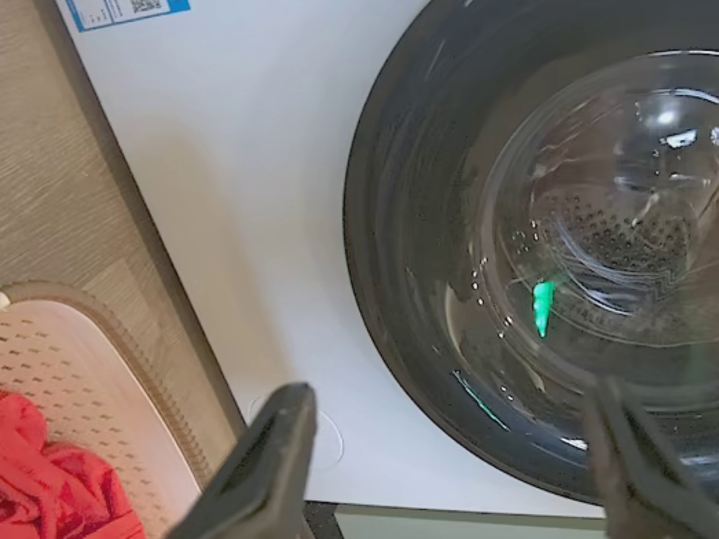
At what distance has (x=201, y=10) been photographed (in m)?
0.530

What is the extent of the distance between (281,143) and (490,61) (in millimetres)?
189

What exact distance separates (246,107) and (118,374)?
0.745 feet

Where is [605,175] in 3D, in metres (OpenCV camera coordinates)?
(0.180, -0.070, 0.481)

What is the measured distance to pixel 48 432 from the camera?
512 mm

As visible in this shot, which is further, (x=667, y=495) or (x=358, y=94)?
(x=358, y=94)

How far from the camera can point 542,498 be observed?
0.651 meters

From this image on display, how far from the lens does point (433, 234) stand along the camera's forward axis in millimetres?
521

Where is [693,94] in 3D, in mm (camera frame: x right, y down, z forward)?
(220, -118, 425)

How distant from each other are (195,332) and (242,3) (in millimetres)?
352

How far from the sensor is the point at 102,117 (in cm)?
64.2

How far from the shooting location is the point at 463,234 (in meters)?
0.522

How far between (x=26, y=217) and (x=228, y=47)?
20.9cm

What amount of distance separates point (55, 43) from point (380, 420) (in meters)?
0.436

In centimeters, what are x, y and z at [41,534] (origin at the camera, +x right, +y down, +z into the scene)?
(-21.1, 17.7, 47.2)

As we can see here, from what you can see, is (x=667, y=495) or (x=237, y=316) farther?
(x=237, y=316)

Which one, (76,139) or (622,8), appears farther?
(76,139)

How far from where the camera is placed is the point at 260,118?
555 millimetres

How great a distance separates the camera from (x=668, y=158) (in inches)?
17.96

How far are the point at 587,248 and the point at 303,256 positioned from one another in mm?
244

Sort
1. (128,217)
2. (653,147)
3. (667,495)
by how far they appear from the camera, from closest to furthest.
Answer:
(667,495), (653,147), (128,217)

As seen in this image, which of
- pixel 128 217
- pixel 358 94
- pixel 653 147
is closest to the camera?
pixel 653 147

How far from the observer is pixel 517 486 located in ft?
2.141
